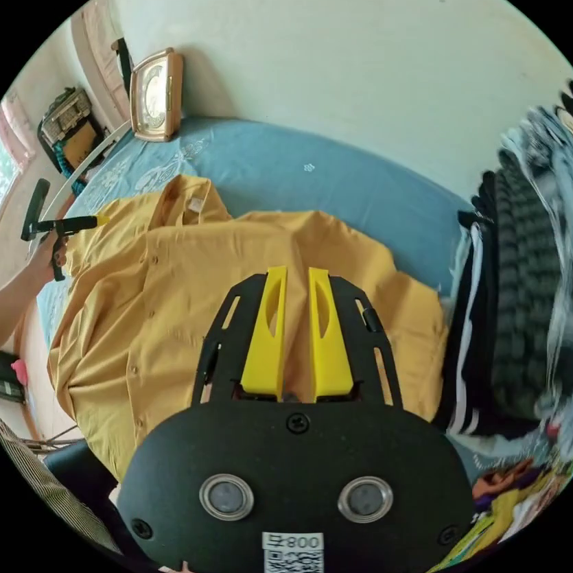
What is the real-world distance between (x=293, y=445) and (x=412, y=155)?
21.96 inches

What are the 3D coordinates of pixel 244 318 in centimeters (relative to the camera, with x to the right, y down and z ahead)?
(-1.9, 1.4, 8.4)

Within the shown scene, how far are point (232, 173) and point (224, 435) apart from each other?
48.5 cm

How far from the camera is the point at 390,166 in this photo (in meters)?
0.371

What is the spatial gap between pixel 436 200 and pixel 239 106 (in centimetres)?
66.0

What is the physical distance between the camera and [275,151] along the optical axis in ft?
1.354

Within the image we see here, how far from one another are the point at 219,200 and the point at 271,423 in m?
0.375

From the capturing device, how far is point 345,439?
0.137 feet

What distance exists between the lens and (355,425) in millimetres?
44

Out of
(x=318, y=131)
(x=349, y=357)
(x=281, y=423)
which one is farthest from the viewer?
(x=318, y=131)

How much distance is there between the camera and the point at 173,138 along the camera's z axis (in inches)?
19.98

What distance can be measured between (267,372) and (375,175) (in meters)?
0.461

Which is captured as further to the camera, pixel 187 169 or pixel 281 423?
pixel 187 169

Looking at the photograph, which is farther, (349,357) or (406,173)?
(406,173)

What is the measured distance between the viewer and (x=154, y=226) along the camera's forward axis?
0.343 meters

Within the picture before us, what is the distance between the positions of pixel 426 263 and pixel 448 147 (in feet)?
0.984

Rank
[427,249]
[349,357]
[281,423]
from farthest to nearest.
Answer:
[427,249]
[349,357]
[281,423]

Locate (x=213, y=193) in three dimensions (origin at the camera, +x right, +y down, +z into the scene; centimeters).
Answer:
(-14.4, -17.5, 32.8)

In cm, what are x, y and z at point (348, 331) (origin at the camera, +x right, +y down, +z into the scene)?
(2.6, 2.0, 7.8)

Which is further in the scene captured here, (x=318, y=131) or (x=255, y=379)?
(x=318, y=131)

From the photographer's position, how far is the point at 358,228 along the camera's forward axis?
1.072 ft

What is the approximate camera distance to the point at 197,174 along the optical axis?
416mm

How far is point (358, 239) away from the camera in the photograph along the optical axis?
0.300 m
